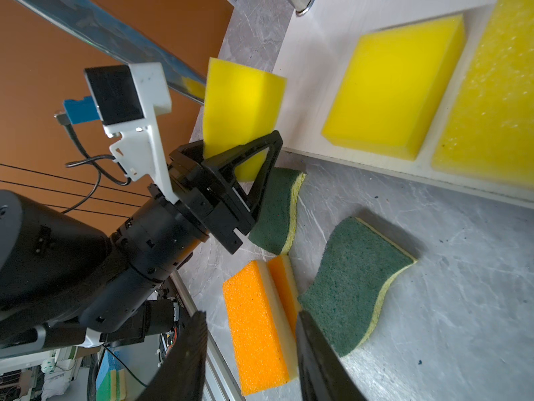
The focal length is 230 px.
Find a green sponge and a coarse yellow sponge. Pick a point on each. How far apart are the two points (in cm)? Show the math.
Green sponge: at (363, 262), depth ≈ 21.7 cm
Coarse yellow sponge: at (403, 61), depth ≈ 16.2 cm
Offset in the image plane ≈ 15.1 cm
Depth offset = 21.7 - 16.2 = 5.5 cm
Straight-line distance = √(offset in the image plane² + depth offset²) = √(15.1² + 5.5²) = 16.1 cm
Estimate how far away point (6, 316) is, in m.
0.106
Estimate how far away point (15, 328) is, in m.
0.112
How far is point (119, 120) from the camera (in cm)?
14.3
